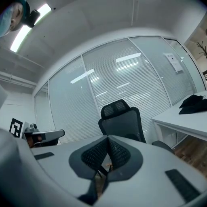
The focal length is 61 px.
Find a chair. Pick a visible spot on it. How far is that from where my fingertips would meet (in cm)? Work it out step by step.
Where the fingertips would meet: at (103, 133), depth ≈ 10.7 cm
Chair: at (122, 121), depth ≈ 69.2 cm
Forward = object depth - fingertip depth = 69.2 - 10.7 = 58.5 cm
Right of the fingertips ≈ 18.5 cm
Down from the fingertips ≈ 14.4 cm
Straight-line distance = sqrt(forward^2 + right^2 + down^2) = sqrt(58.5^2 + 18.5^2 + 14.4^2) = 63.0 cm
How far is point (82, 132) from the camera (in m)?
0.920
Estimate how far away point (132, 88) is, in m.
0.829
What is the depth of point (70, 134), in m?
0.960
